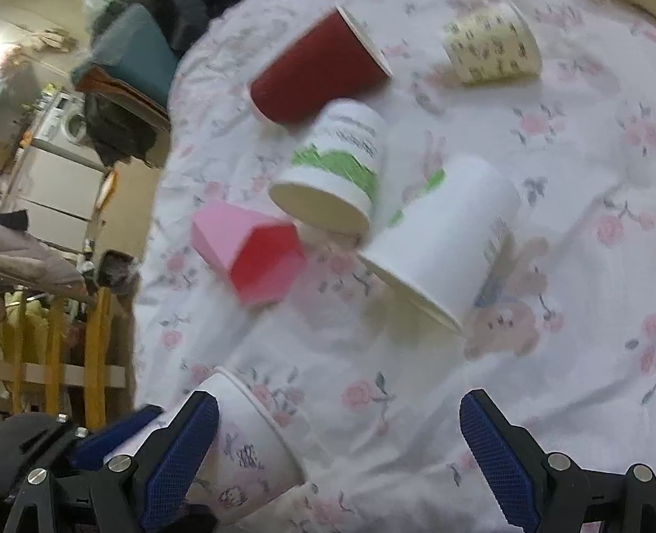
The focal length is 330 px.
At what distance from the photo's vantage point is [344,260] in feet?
0.801

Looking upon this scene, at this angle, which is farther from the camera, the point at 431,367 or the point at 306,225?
the point at 306,225

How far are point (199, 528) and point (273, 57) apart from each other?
50.0 cm

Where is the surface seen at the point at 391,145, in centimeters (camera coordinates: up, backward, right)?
(9.8, -25.2, 5.0)

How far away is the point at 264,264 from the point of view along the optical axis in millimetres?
238

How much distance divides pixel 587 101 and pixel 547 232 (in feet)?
0.408

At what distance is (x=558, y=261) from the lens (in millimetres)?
161

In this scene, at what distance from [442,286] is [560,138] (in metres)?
0.155

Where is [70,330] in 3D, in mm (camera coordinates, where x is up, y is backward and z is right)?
(-324, -1520, -1543)

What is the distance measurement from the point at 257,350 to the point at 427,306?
145mm

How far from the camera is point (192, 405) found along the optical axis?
9.8 centimetres

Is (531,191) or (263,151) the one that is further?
(263,151)

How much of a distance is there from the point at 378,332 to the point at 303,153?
126 mm

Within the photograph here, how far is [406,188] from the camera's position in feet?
0.768

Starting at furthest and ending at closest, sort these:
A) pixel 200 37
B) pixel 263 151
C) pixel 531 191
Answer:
pixel 200 37 → pixel 263 151 → pixel 531 191

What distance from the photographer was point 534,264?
167 mm

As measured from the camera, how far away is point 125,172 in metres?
2.018

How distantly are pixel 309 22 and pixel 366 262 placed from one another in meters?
0.422

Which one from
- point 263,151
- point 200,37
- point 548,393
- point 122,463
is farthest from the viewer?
point 200,37

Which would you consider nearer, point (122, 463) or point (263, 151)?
point (122, 463)

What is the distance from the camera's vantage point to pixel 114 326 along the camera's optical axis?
1402 millimetres

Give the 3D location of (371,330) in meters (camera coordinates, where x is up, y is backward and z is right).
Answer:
(-0.042, -0.214, 0.028)

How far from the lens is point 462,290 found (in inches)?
5.87
